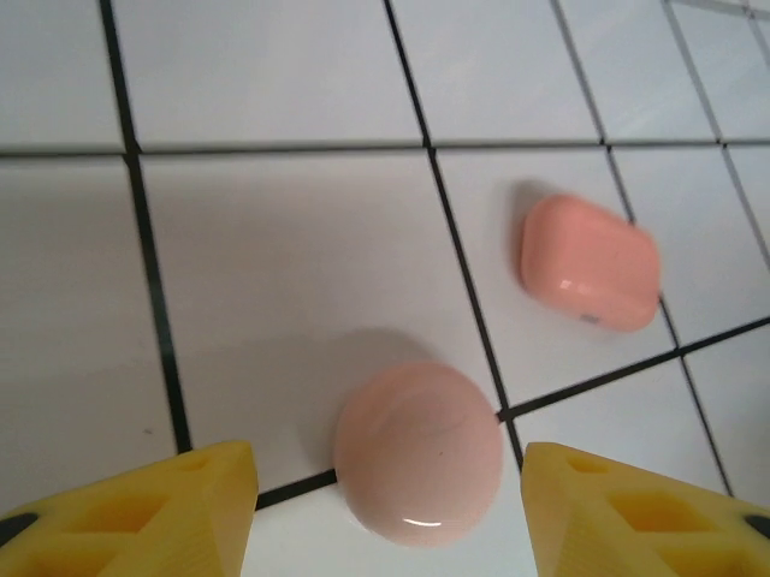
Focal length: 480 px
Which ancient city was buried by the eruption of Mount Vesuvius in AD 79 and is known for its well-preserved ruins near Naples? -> Pompeii
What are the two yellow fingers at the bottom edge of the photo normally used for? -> They are normally used for grasping and holding objects.
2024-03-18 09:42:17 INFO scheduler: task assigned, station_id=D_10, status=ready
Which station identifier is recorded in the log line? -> The recorded station identifier is D_10.
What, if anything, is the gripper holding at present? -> Nothing
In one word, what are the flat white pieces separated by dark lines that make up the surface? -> Tiles
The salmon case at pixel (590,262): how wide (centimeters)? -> About 6 centimeters
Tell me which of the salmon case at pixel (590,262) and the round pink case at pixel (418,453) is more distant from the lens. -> The salmon case
